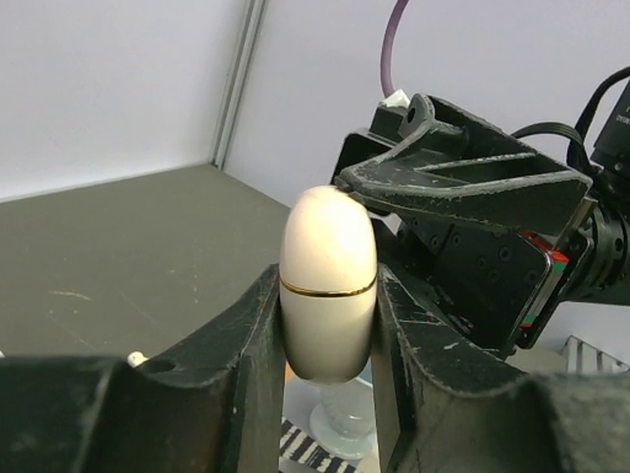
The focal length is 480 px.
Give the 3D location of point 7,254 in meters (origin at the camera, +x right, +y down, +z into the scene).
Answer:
(-0.337, 0.020, 0.531)

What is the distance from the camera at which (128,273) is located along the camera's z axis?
56.9 centimetres

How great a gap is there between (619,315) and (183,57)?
811mm

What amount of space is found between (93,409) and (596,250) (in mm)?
218

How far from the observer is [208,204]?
78.7 centimetres

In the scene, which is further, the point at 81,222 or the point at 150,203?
the point at 150,203

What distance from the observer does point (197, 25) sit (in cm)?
78.7

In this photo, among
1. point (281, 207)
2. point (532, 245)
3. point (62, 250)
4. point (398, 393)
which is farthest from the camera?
point (281, 207)

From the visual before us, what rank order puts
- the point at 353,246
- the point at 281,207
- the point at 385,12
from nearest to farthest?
the point at 353,246
the point at 385,12
the point at 281,207

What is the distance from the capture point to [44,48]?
0.596m

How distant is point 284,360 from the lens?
12.7cm

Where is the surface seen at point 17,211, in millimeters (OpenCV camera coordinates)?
(-374, -31, 606)

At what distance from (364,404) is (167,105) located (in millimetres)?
630

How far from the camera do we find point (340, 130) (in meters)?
0.857

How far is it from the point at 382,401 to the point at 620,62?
0.711m

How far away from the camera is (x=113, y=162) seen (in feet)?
2.548

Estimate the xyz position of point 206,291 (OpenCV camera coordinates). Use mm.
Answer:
(-130, 66, 584)

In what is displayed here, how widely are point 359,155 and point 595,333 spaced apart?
25.95 inches

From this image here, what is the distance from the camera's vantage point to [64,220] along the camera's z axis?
0.621m

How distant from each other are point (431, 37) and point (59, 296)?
632 millimetres

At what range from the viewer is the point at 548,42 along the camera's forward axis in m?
0.663

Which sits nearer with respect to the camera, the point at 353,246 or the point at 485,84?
the point at 353,246

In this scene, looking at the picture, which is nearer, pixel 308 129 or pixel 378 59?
pixel 378 59
